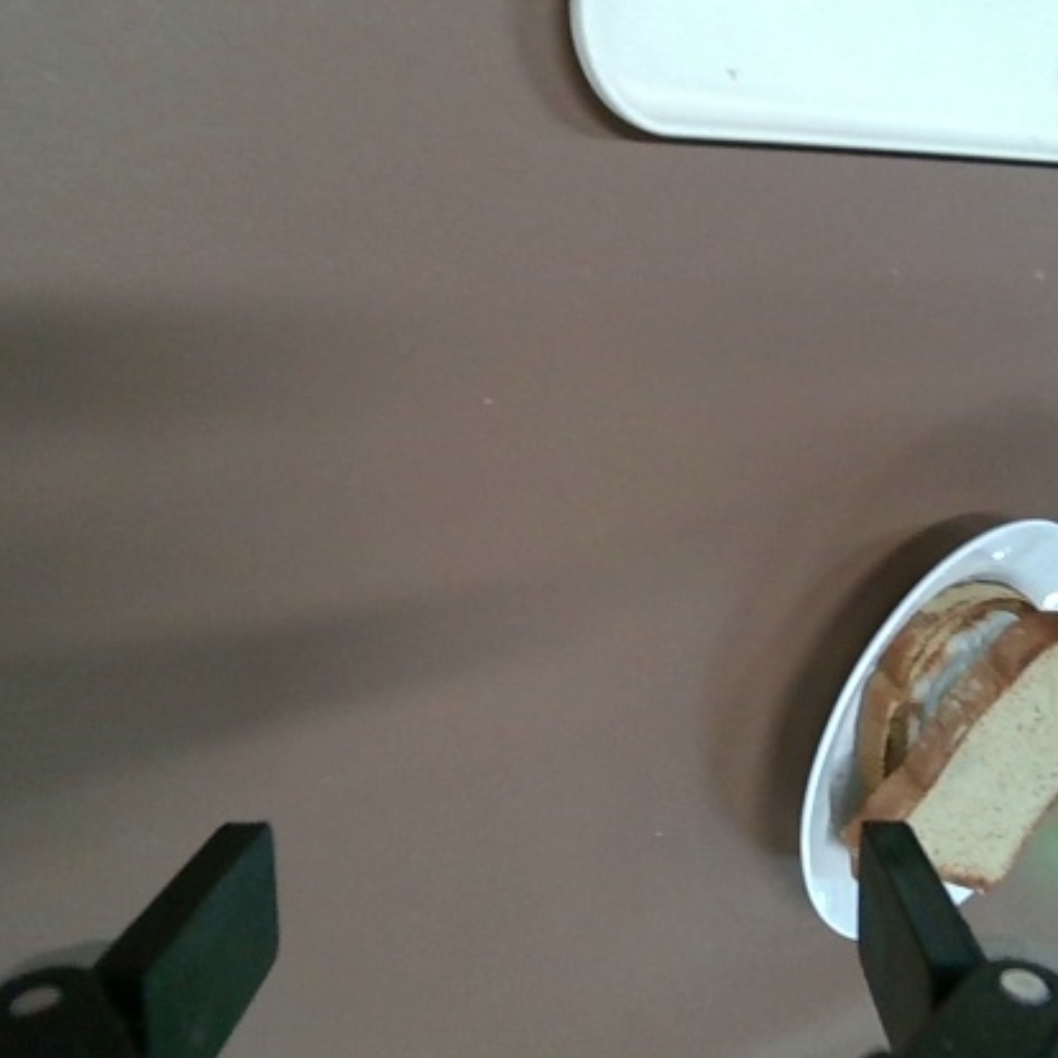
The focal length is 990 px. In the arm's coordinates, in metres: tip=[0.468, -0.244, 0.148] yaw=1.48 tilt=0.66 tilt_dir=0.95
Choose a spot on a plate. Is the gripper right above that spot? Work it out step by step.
Plate: at (826, 839)
Spot straight below the gripper: (297, 526)
Offset right in the picture ≈ 0.202 m
Offset up in the picture ≈ -0.211 m
Picture right, in the arm's axes = (cos(yaw), sin(yaw)) = (cos(1.48), sin(1.48)) = (0.091, 0.996)
Picture up, in the arm's axes = (-sin(yaw), cos(yaw)) = (-0.996, 0.091)
Move = offset right × picture right + offset up × picture up = 0.202 × (0.091, 0.996) + (-0.211) × (-0.996, 0.091) = (0.229, 0.182) m
New position = tip + move = (0.468, -0.244) + (0.229, 0.182) = (0.697, -0.062) m
Distance to move = √(0.229² + 0.182²) = 0.293 m
Lined up (within 0.02 m)? 0.293 ≥ 0.02, so no
